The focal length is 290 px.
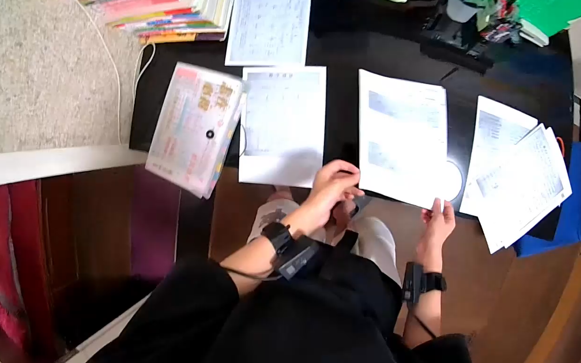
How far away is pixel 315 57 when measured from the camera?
126.3 cm

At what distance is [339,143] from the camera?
1374mm

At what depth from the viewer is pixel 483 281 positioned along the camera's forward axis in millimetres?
1291

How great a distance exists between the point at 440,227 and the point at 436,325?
18.8 centimetres

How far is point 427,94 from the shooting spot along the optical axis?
0.606 meters

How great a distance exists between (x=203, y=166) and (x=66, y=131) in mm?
382

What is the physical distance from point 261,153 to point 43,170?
56.9 centimetres

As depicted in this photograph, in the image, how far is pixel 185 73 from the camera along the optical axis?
0.714 metres

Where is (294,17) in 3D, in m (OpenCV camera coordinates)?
(0.020, -0.425, 0.661)

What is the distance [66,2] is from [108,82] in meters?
0.282

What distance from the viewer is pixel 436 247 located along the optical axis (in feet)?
1.610

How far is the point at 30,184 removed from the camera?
4.466ft

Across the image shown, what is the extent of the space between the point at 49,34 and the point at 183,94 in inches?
16.03

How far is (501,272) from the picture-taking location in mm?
1258

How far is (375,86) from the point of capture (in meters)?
0.611

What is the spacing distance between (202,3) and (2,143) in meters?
0.542

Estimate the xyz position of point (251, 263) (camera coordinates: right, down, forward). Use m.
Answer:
(-0.056, 0.122, 0.415)

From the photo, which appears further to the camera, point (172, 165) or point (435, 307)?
point (172, 165)

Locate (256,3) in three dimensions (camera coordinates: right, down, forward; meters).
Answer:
(-0.079, -0.484, 0.671)
